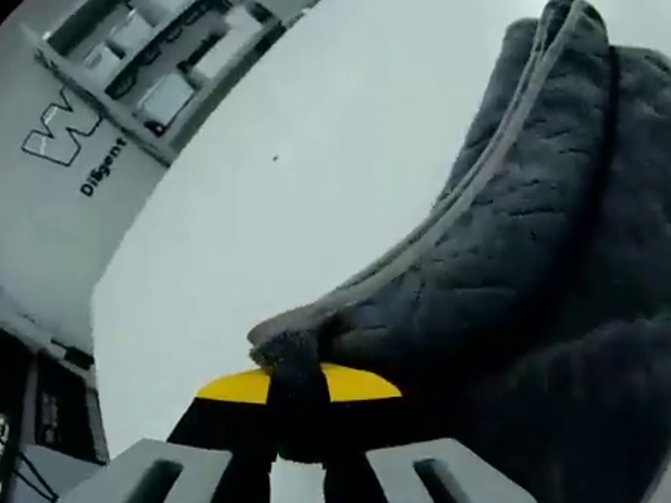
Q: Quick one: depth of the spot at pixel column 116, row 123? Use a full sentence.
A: Measured from the camera, the spot at pixel column 116, row 123 is 1.912 m away.
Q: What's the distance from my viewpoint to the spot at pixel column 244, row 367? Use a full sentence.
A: The depth of the spot at pixel column 244, row 367 is 0.249 m.
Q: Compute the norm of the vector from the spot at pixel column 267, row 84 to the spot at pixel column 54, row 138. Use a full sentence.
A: The direct distance between the spot at pixel column 267, row 84 and the spot at pixel column 54, row 138 works out to 2.189 m.
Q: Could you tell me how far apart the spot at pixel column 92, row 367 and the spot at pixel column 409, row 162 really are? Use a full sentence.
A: As the crow flies, the spot at pixel column 92, row 367 to the spot at pixel column 409, row 162 is 2.730 m.
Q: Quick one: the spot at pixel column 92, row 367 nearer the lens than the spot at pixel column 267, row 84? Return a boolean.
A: false
